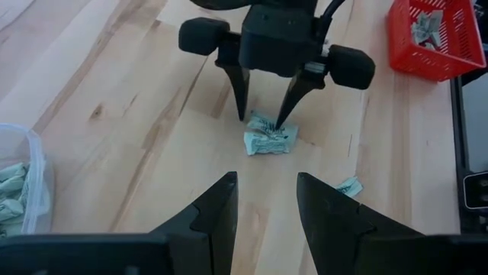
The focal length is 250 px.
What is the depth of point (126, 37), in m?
0.31
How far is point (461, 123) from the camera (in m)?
0.36
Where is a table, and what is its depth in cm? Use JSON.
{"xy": [265, 191], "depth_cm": 27.1}
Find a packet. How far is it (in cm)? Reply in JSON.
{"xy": [268, 139], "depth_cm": 28.4}
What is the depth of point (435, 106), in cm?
36.5
